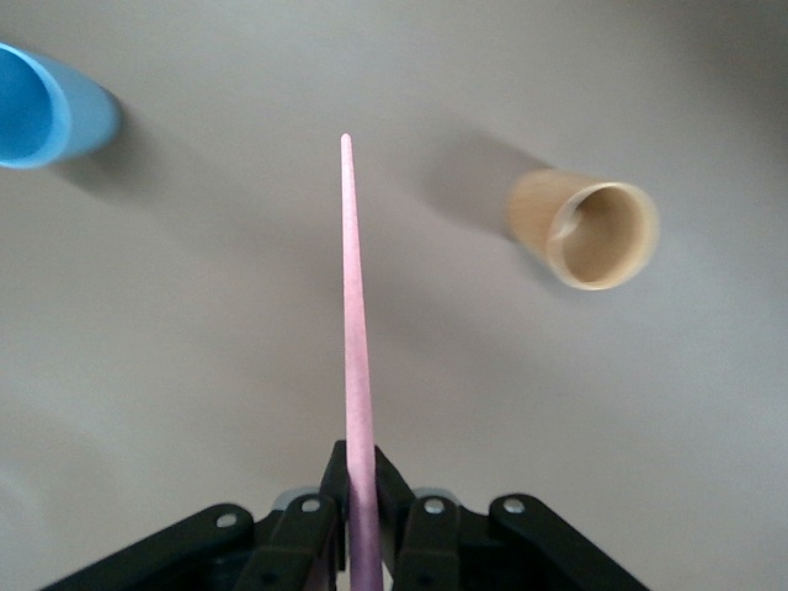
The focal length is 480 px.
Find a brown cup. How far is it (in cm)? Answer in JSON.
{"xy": [592, 228], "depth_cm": 43.9}
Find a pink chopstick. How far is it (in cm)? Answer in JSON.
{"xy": [357, 462], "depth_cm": 14.0}
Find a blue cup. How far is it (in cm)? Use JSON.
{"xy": [80, 120], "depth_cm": 33.9}
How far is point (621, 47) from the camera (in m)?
0.429
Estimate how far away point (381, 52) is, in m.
0.416
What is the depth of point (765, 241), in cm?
50.5
